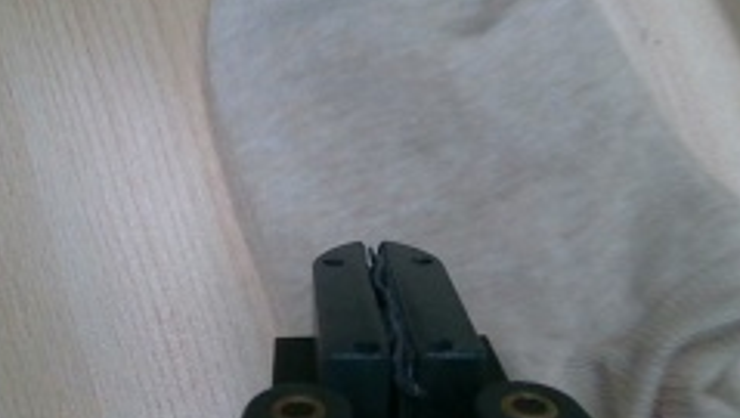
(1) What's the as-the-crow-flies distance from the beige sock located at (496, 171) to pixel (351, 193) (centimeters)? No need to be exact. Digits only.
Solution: 3
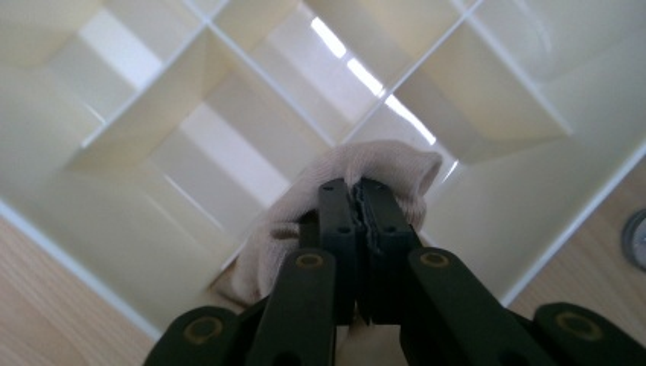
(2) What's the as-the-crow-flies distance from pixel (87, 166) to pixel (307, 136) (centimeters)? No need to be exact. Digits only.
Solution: 8
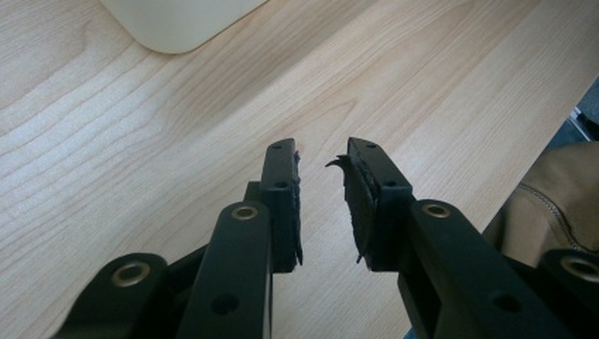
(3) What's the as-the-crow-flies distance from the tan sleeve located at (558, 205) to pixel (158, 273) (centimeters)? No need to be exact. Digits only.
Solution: 31
